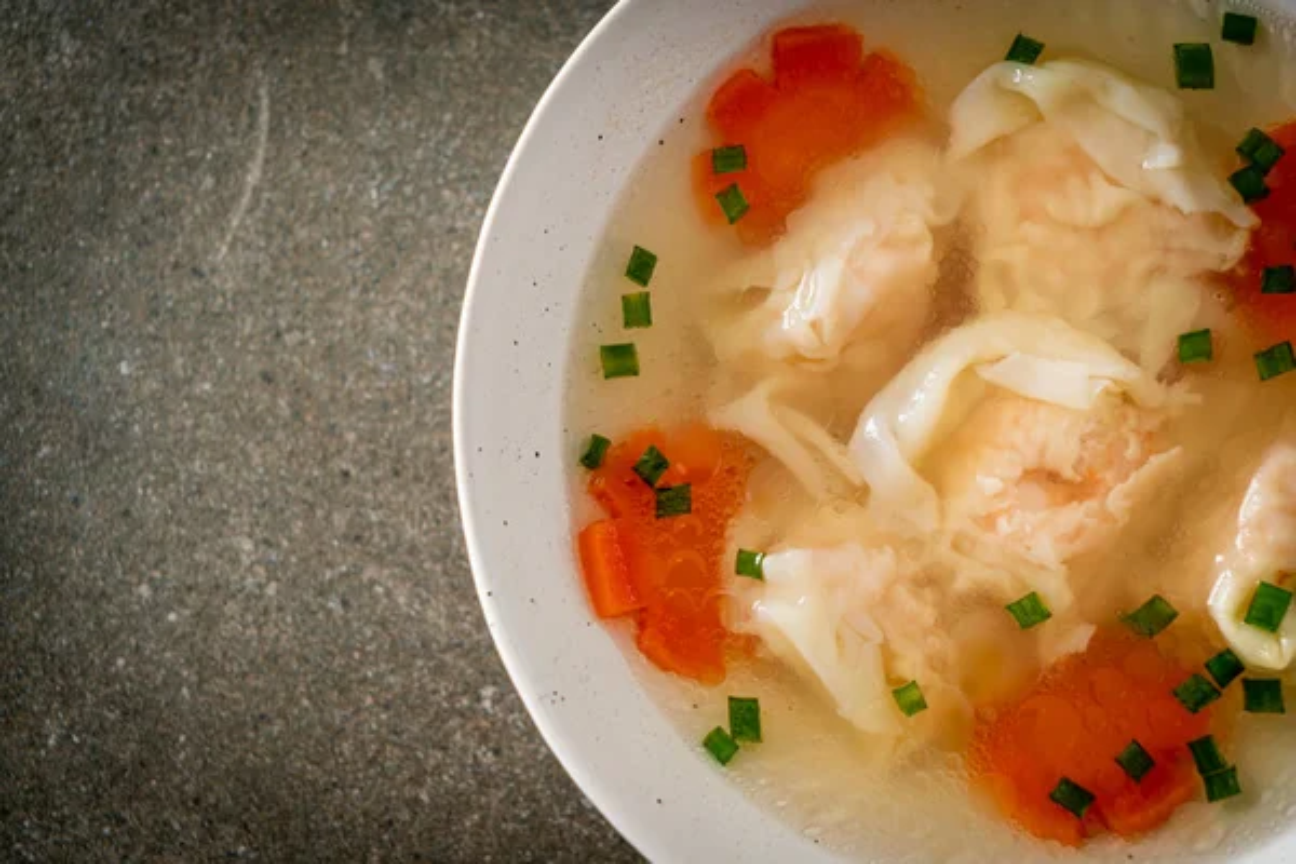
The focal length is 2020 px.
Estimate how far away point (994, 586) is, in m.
0.286
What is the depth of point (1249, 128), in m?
0.282
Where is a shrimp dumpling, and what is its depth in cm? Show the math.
Location: (966, 383)
Endpoints: (852, 456), (1104, 342)
Apparent size = sqrt((1104 - 852)**2 + (456 - 342)**2) = 277 px
Physical size ~ 3.9 cm
Depth = focal length * physical size / apparent size = 2020 * 3.9 / 277 = 28.4 cm
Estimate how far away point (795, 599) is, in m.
0.284
